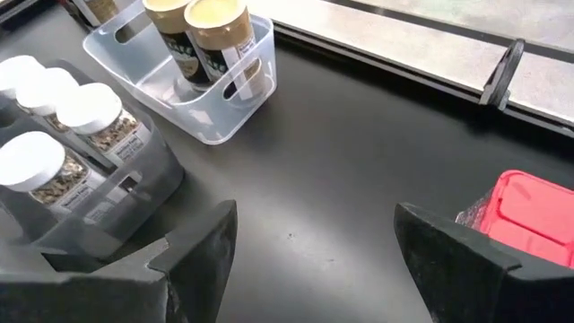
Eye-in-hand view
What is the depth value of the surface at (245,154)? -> 334 millimeters
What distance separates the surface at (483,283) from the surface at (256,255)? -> 228 millimeters
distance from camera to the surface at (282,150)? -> 331 millimeters
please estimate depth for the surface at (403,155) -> 306 millimeters
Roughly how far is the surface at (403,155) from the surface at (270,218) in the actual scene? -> 151 millimeters
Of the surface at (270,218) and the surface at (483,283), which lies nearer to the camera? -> the surface at (483,283)
